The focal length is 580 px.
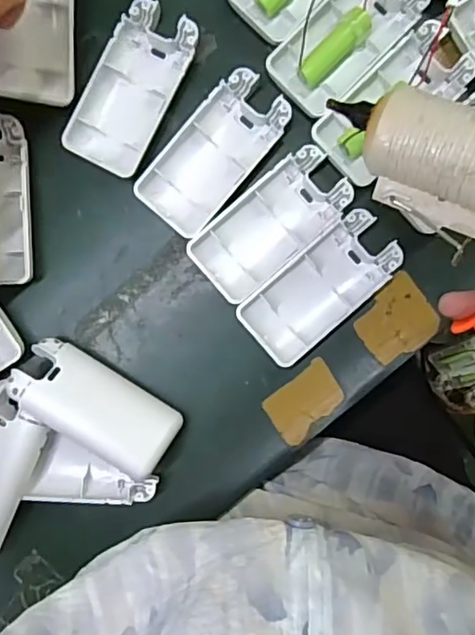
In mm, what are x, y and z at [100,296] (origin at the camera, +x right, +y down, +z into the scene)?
(-81, -12, 354)

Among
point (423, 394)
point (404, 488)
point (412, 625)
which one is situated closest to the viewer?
point (412, 625)

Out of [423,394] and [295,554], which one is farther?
[423,394]

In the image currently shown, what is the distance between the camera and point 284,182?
340 millimetres

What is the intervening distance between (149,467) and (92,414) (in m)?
0.04

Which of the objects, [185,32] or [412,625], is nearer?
[412,625]

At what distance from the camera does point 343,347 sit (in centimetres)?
34.3

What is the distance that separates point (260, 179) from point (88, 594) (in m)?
0.23

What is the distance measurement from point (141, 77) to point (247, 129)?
6.8cm

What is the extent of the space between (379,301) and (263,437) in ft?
0.35

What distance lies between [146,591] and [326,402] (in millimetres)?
149

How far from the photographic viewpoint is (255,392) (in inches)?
13.67

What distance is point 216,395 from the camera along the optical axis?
351 mm

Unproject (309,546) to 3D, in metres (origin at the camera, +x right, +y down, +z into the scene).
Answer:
(0.029, 0.093, 0.233)

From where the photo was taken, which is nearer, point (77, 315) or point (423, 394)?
point (77, 315)

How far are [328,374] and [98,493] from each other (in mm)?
152

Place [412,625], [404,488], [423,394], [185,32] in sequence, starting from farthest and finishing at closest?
[423,394]
[404,488]
[185,32]
[412,625]

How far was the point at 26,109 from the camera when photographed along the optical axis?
0.35 m

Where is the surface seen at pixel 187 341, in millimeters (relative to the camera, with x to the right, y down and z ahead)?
(-29, 15, 352)

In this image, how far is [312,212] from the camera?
34.1 centimetres

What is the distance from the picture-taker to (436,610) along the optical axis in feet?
0.77

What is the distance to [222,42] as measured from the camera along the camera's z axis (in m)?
0.35

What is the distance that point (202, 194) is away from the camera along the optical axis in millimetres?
347
